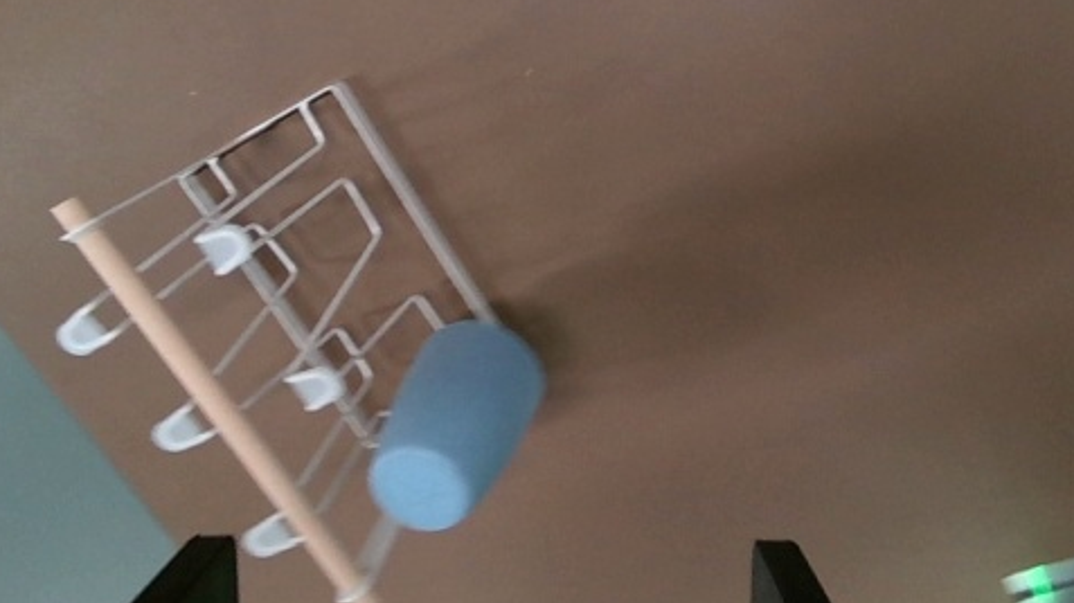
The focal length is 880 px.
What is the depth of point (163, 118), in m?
0.552
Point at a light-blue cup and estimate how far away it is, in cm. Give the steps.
Pixel: (458, 426)
Endpoints: (396, 394), (509, 459)
Span in pixels = √((509 - 396)² + (459 - 394)²) = 130 px
Actual span ≈ 7.1 cm
Distance from the camera = focal length · actual span / span in pixels = 880 · 7.1 / 130 = 48.1 cm
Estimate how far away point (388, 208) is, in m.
0.548
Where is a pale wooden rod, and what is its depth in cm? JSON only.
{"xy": [212, 397], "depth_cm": 41.8}
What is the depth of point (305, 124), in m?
0.535
